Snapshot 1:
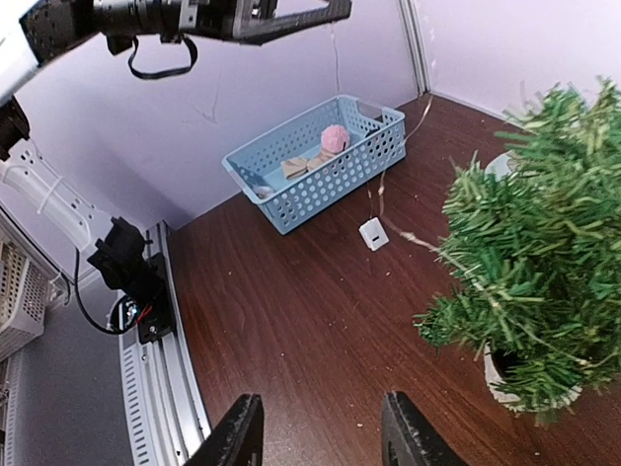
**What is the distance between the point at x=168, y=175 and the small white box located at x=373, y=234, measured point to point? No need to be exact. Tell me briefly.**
It comes to 17 inches.

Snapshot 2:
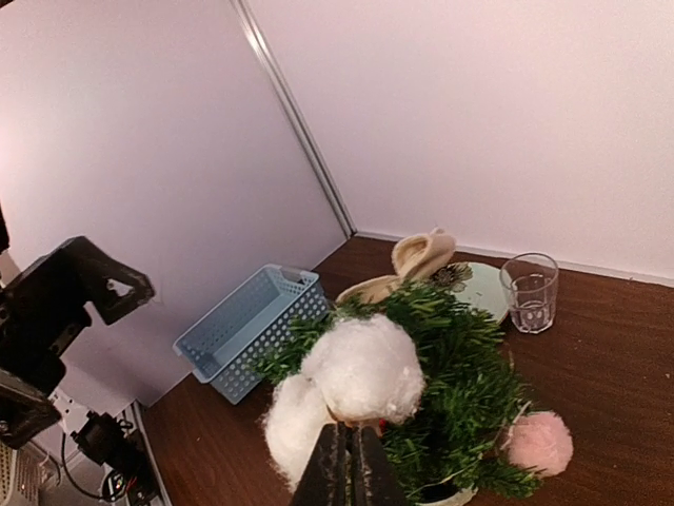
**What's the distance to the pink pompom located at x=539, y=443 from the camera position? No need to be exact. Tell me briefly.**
Somewhere near 8 inches.

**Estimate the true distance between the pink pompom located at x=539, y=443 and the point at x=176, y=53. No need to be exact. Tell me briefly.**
Around 35 inches.

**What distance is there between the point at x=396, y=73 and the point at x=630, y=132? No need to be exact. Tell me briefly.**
Best guess: 16 inches.

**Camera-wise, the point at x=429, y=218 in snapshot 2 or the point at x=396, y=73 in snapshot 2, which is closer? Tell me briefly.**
It looks like the point at x=396, y=73 in snapshot 2 is nearer.

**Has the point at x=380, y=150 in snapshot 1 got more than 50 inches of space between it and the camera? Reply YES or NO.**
NO

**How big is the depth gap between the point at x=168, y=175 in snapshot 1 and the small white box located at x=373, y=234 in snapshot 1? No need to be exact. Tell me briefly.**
It's 7 inches deeper.

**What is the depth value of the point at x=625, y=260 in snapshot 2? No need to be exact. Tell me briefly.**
Approximately 18 inches.

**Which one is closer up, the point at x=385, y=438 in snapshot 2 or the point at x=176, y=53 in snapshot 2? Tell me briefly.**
The point at x=385, y=438 in snapshot 2 is the nearer one.

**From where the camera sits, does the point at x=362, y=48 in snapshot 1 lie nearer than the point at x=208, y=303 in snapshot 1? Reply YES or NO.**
NO

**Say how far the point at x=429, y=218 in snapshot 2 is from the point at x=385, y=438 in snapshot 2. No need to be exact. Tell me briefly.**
Somewhere around 24 inches.

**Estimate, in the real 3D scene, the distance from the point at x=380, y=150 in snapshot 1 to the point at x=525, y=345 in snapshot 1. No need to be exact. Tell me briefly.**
It's about 18 inches.

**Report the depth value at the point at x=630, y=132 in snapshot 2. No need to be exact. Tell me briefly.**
14 inches from the camera.

